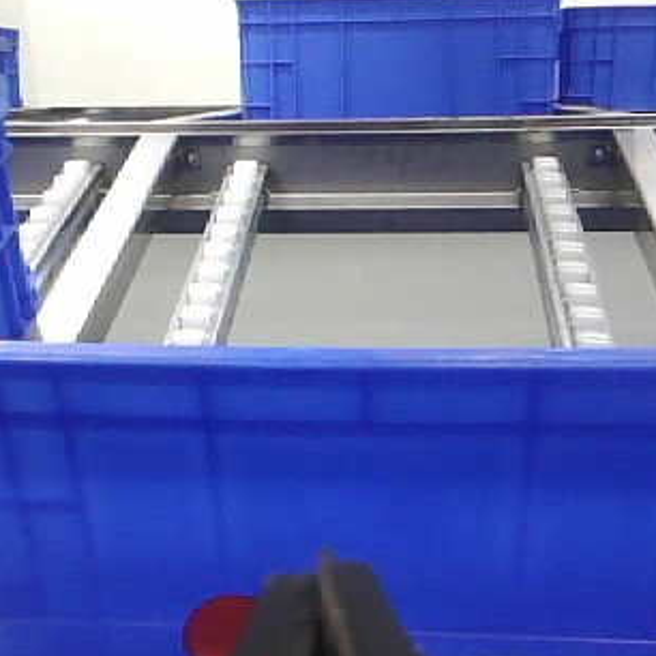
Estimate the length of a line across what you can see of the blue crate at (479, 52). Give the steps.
True size ≈ 38.0 cm
Edge pixels: (240, 61), (555, 52)
Size in pixels = √((555 - 240)² + (61 - 52)²) = 315 px
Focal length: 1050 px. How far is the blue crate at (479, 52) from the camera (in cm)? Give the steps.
Depth = focal length · true size / size in pixels = 1050 · 38.0 / 315 = 126.7 cm
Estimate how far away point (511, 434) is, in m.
0.43
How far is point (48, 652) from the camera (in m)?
0.50
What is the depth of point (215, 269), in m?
0.84
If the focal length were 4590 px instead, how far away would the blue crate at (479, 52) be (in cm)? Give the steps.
Depth = focal length · true size / size in pixels = 4590 · 38.0 / 315 = 553.7 cm
